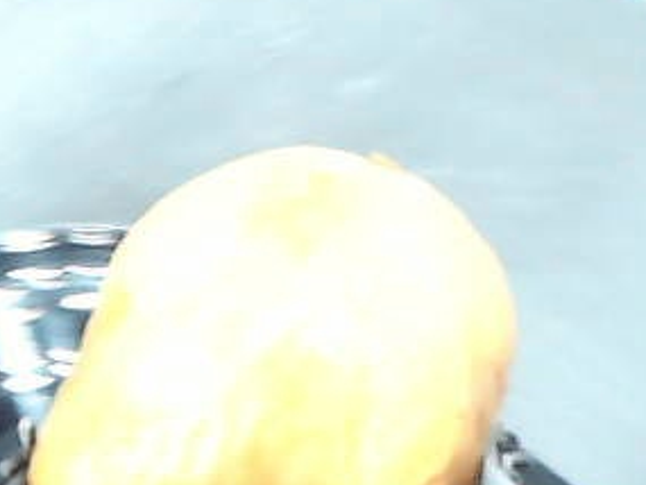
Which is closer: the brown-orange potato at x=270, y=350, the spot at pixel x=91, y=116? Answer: the brown-orange potato at x=270, y=350
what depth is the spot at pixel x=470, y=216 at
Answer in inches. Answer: 23.7 in
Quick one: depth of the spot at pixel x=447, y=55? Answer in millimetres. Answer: 668 mm
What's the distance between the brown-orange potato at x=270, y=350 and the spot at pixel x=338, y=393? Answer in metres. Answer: 0.010 m
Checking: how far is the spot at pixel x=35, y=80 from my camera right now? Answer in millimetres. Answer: 645 mm
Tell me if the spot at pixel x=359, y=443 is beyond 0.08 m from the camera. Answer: yes
